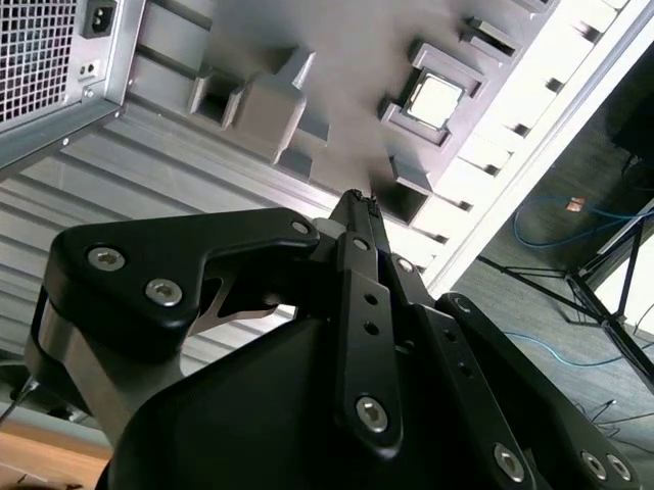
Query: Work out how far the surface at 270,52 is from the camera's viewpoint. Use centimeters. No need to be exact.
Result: About 31 cm from the camera.
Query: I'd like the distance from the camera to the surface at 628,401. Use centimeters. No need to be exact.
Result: 180 cm.
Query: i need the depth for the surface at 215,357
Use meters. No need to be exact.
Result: 0.49 m from the camera.
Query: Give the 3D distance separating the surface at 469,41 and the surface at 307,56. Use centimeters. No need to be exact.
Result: Roughly 11 cm.
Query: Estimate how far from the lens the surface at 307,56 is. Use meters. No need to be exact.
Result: It's roughly 0.29 m from the lens.
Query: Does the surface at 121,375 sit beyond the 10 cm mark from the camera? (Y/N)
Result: N
